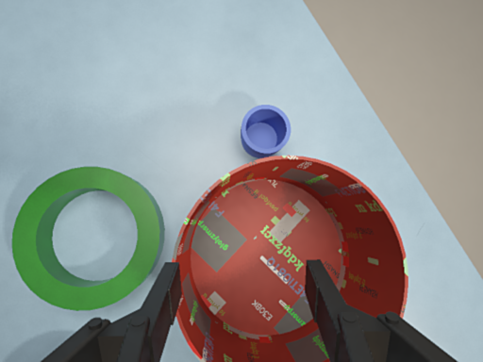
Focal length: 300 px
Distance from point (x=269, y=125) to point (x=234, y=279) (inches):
5.5
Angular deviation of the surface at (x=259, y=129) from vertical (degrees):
90
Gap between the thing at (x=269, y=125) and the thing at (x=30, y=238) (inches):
3.5
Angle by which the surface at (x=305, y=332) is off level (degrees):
88
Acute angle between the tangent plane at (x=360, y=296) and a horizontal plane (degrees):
89
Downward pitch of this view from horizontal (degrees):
82
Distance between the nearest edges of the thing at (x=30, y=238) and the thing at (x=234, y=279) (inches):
0.8
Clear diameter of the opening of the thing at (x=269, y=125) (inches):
1.3
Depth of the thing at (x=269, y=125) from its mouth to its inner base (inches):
1.2
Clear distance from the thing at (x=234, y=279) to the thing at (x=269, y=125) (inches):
0.6
